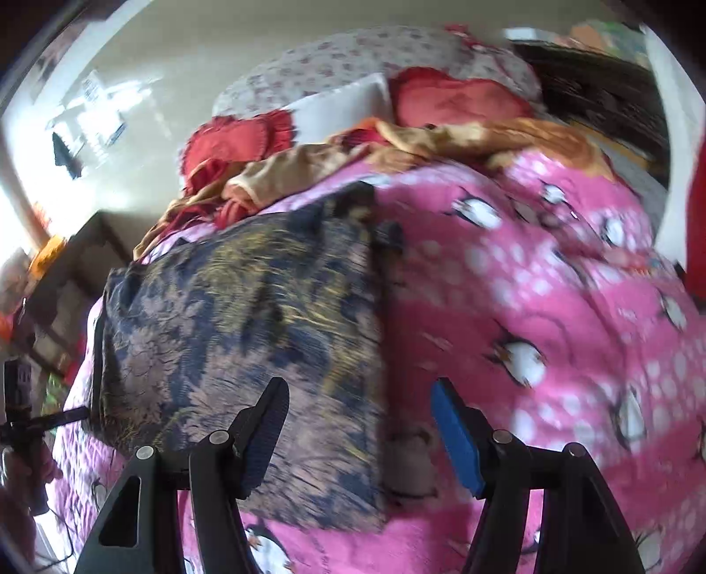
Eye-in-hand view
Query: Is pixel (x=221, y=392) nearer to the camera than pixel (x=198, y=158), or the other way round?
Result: Pixel (x=221, y=392), it seems.
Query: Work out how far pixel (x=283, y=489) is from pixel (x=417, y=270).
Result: I'd say 17.9 centimeters.
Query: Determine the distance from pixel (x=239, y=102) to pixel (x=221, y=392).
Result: My estimate is 91.4 centimeters.
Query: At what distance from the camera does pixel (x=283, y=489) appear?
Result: Looks like 13.2 centimeters.
